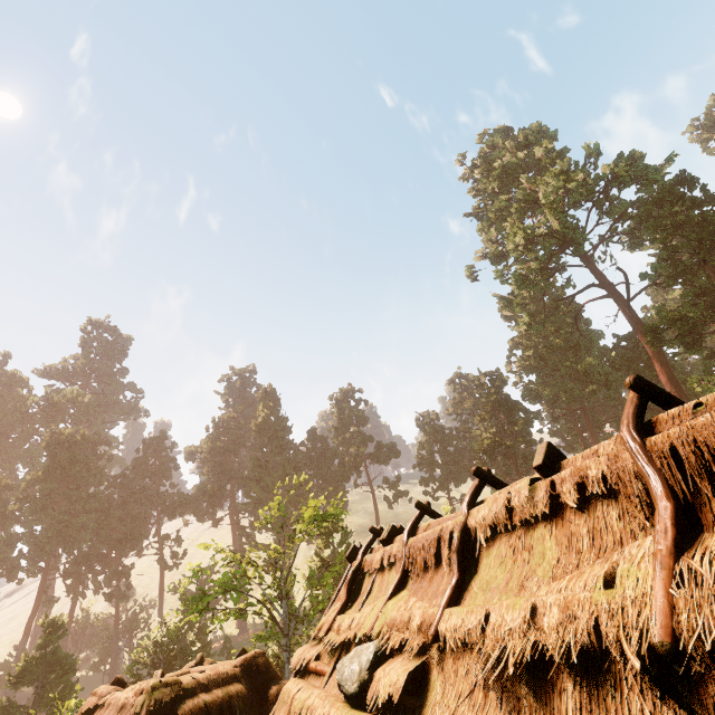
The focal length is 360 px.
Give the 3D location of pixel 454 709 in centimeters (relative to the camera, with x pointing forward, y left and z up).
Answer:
(285, -77, -281)

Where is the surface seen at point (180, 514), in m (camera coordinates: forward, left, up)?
(49.97, 24.75, -21.94)

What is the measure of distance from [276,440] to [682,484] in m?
53.5

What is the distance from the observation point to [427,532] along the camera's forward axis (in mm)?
5227

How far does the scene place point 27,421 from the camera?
5472 centimetres

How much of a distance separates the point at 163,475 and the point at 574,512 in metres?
60.8

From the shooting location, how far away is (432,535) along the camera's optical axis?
496cm

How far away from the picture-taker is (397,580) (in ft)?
17.0

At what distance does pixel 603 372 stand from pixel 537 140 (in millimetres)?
26746

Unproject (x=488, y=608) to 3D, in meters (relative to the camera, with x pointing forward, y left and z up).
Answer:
(3.05, -1.12, -2.14)

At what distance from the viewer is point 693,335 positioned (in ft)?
86.8

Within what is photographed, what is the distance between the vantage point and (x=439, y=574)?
4477mm

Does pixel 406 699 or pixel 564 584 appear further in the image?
pixel 406 699

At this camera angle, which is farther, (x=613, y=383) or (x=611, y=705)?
(x=613, y=383)

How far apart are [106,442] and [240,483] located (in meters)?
20.1

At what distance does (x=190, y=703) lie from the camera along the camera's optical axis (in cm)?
789

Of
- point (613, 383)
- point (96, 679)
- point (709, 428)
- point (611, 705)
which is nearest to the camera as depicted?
point (611, 705)

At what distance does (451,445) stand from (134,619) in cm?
4622

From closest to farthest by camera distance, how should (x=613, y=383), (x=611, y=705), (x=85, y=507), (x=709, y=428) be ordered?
1. (x=611, y=705)
2. (x=709, y=428)
3. (x=613, y=383)
4. (x=85, y=507)

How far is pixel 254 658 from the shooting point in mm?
9594

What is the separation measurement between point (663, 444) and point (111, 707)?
40.1 ft

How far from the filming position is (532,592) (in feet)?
9.50

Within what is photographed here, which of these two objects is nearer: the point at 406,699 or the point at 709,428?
the point at 709,428
